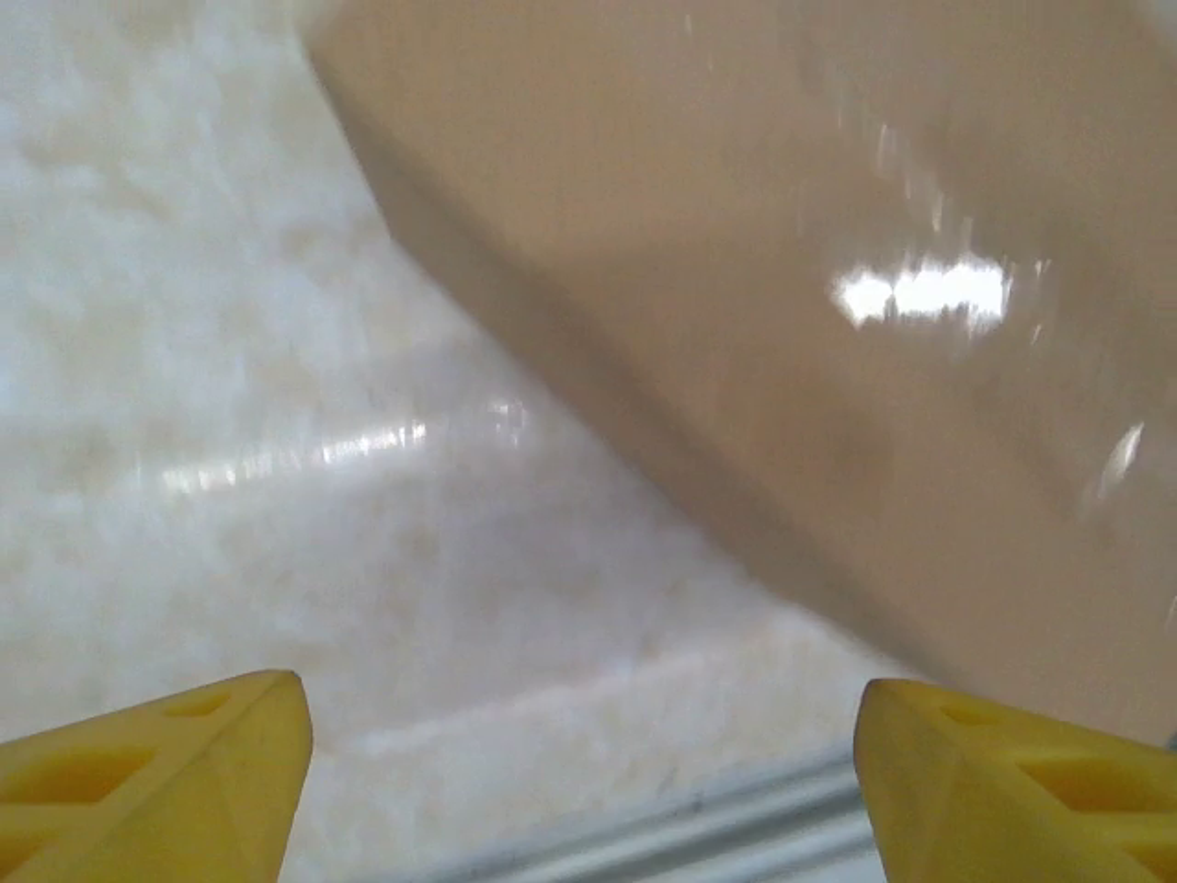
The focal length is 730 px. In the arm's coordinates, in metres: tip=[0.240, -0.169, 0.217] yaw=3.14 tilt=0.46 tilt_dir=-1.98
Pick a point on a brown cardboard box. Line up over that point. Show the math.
Brown cardboard box: pixel (664, 192)
Going straight down, the gripper lands at: (482, 515)
Error right in the picture ≈ 0.023 m
Error up in the picture ≈ 0.080 m
Picture right, in the arm's axes = (cos(yaw), sin(yaw)) = (cos(3.14), sin(3.14)) = (-1.000, 0.002)
Picture up, in the arm's axes = (-sin(yaw), cos(yaw)) = (-0.002, -1.000)
Move = error right * picture right + error up * picture up = 0.023 * (-1.000, 0.002) + 0.080 * (-0.002, -1.000) = (-0.023, -0.080) m
Target = tip + move = (0.240, -0.169) + (-0.023, -0.080) = (0.217, -0.249) m
Distance to move = sqrt((-0.023)^2 + (-0.080)^2) = 0.083 m
Lined up to begin with (within 0.02 m)? 0.083 >= 0.02, so no
